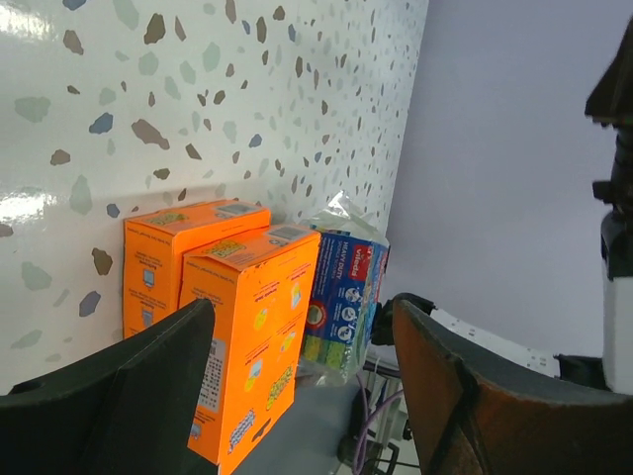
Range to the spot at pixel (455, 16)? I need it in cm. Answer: 76.6 cm
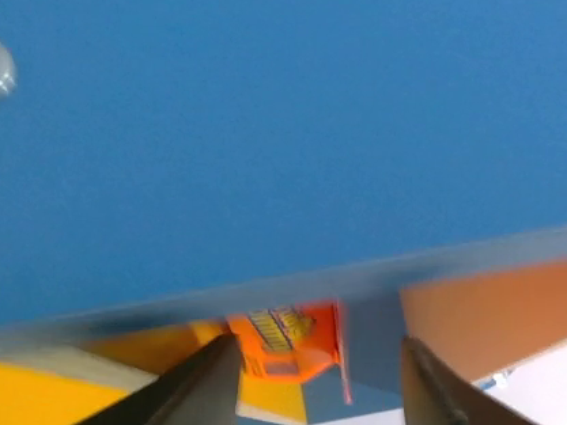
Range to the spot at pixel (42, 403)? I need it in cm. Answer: 30.2 cm
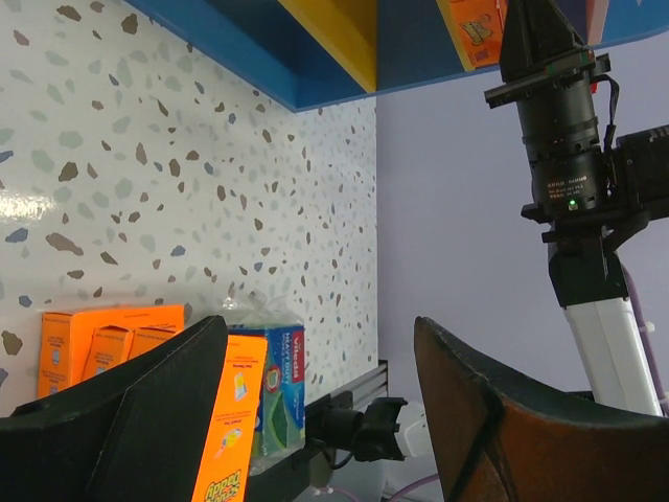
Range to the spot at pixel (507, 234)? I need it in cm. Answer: 83.3 cm
